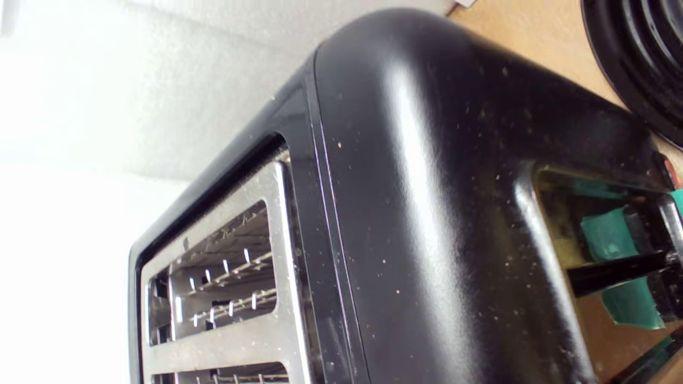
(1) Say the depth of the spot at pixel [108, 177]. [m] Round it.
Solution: 0.43 m
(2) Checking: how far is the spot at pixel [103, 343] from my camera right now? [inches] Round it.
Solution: 14 in
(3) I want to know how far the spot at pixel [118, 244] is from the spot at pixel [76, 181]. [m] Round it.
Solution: 0.08 m
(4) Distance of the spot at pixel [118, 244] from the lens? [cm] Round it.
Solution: 40 cm
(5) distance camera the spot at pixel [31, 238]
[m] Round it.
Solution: 0.36 m
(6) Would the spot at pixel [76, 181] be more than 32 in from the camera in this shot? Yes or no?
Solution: no
